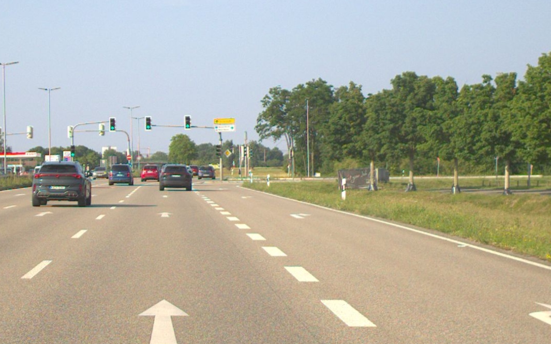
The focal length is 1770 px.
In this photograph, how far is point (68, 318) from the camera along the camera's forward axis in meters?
17.1

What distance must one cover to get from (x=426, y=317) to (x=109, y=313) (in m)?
3.13

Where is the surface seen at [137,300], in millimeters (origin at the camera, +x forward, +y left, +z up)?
(19086, 1492, -1387)

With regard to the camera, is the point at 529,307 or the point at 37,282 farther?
the point at 37,282

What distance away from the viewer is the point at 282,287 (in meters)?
21.4

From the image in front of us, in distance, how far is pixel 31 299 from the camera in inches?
753

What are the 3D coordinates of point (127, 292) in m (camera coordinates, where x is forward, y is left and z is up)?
(20.19, 1.69, -1.37)

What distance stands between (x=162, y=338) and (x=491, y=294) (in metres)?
6.67

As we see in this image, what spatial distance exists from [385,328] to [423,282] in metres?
6.39

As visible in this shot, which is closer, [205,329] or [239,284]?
[205,329]

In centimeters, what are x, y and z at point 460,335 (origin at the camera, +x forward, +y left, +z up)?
(1566, -162, -143)

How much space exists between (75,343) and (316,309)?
4150 mm

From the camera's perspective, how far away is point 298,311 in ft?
59.4

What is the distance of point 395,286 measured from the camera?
21680 millimetres

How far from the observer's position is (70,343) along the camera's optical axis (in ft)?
48.5

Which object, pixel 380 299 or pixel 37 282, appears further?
pixel 37 282

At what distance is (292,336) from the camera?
15597 mm

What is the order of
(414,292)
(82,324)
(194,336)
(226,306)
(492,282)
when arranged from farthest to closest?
(492,282) → (414,292) → (226,306) → (82,324) → (194,336)

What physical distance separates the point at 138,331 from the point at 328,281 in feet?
23.0

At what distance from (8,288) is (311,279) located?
4.12m

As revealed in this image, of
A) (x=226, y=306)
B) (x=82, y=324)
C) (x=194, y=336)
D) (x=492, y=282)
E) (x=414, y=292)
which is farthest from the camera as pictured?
(x=492, y=282)

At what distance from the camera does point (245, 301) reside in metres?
19.1

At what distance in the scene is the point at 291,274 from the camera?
23.8 meters
